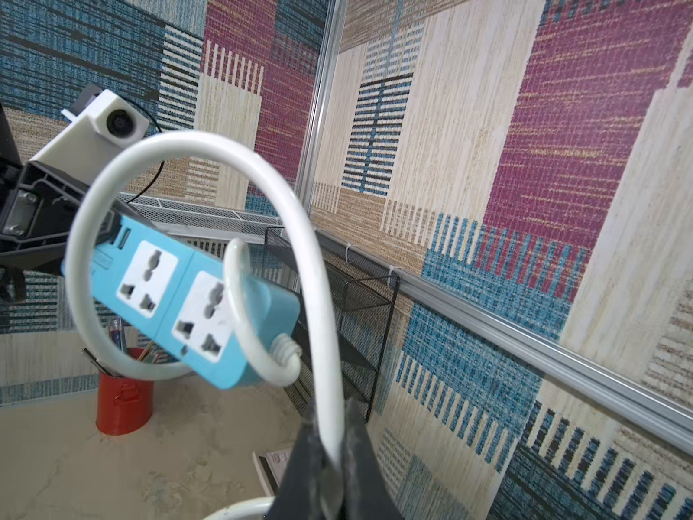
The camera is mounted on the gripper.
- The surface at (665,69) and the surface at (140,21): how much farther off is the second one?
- About 21.4 centimetres
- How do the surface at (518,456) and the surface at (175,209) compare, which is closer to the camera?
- The surface at (518,456)
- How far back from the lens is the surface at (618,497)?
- About 34.0 centimetres
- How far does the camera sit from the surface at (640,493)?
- About 32.8 centimetres
